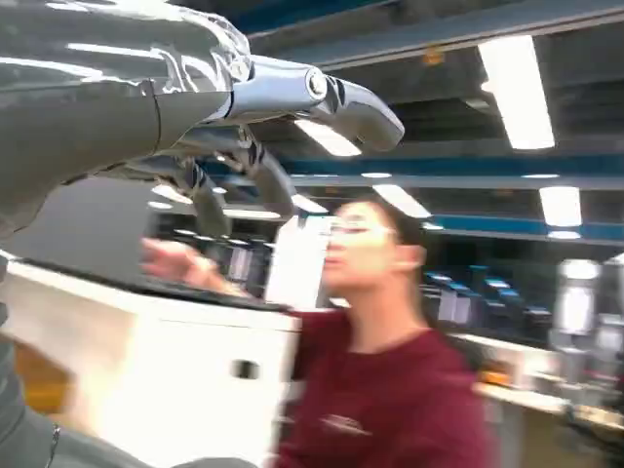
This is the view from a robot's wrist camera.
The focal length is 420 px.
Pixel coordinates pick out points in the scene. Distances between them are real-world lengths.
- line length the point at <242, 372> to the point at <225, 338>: 1.8 in.
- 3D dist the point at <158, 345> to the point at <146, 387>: 1.4 in.
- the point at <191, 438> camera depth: 14.7 in.
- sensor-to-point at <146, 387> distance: 13.1 in.
